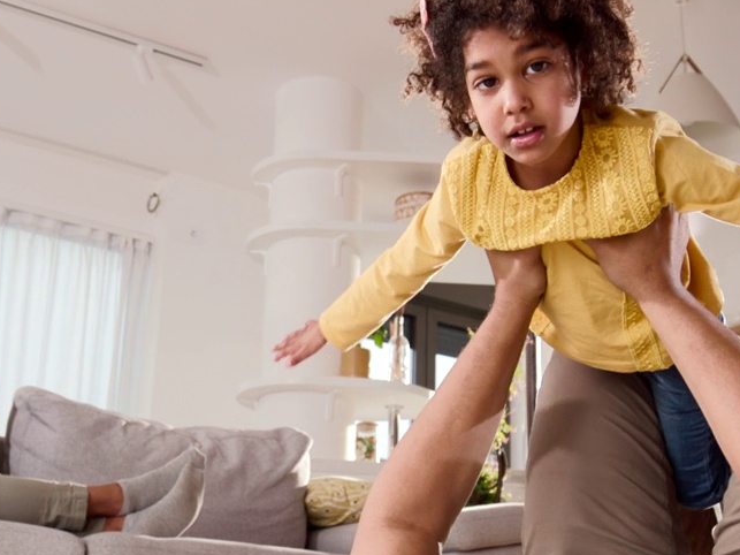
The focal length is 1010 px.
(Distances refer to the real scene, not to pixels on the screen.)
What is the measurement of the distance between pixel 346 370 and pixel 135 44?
5.73 ft

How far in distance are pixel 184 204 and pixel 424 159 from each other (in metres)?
1.87

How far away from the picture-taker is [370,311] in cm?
152

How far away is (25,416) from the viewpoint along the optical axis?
2.65 meters

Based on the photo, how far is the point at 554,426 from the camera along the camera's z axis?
130 cm

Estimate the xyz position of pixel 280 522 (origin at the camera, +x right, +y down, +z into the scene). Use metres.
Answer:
(-0.25, 0.68, 2.78)

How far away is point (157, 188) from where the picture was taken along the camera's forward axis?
5869mm

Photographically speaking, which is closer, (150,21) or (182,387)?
(150,21)

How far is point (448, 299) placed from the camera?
23.6 ft

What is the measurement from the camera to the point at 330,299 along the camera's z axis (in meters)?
4.58

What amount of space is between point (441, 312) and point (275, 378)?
275 cm

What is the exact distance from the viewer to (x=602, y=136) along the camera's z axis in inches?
52.3

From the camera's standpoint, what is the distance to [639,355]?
1.27 m

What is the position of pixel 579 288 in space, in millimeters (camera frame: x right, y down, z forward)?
(257, 14, 1293)

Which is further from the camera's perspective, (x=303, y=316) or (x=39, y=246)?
(x=39, y=246)

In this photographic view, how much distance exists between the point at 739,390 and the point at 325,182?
3.78 meters

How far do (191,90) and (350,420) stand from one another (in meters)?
1.77

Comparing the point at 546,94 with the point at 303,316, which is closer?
the point at 546,94

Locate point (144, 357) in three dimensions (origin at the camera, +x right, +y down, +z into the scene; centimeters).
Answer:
(-128, 45, 564)

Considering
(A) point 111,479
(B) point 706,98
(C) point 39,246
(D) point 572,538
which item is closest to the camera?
(D) point 572,538

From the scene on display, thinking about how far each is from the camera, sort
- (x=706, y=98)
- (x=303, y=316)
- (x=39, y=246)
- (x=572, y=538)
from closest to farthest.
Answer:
(x=572, y=538) → (x=706, y=98) → (x=303, y=316) → (x=39, y=246)

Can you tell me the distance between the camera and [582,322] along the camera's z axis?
4.24 ft

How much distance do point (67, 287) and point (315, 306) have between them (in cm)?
170
